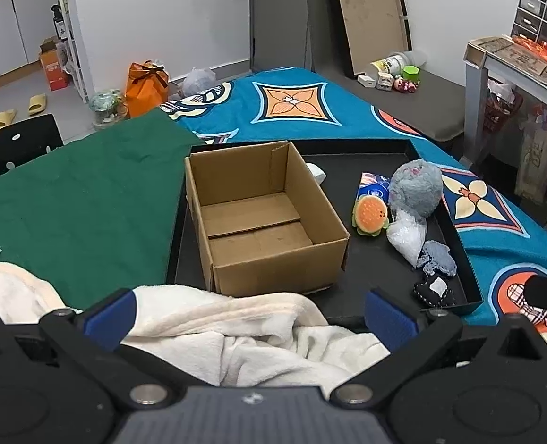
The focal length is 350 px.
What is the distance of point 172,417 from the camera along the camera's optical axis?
5.2 centimetres

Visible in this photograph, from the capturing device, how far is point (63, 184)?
1.842 ft

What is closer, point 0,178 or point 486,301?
point 486,301

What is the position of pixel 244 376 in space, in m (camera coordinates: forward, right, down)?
(0.305, -0.025, 0.145)

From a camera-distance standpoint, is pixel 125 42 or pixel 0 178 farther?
pixel 125 42

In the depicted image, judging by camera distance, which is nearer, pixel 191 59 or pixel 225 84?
pixel 225 84

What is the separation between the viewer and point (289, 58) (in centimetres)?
161.7

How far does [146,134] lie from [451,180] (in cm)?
60.1

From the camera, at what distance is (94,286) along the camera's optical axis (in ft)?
1.40

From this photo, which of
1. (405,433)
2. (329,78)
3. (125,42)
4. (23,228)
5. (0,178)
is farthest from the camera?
(125,42)

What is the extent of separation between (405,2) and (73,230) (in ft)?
3.92

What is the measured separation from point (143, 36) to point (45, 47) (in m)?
0.81

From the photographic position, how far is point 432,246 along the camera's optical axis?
0.47m

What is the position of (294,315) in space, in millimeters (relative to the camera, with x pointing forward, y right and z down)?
(332, 21, 91)

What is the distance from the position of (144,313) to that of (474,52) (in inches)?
26.27

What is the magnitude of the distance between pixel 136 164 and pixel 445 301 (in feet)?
1.82

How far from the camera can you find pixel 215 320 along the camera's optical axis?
1.057 feet

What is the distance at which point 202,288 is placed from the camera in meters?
0.42

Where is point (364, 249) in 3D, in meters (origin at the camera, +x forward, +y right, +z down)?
(0.482, 0.128, 0.040)

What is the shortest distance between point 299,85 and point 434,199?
0.48 meters

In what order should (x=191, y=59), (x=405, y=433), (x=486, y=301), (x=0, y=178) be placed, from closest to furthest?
(x=405, y=433) → (x=486, y=301) → (x=0, y=178) → (x=191, y=59)

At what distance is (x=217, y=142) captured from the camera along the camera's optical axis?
0.65m

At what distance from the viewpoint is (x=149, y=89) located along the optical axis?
1371mm
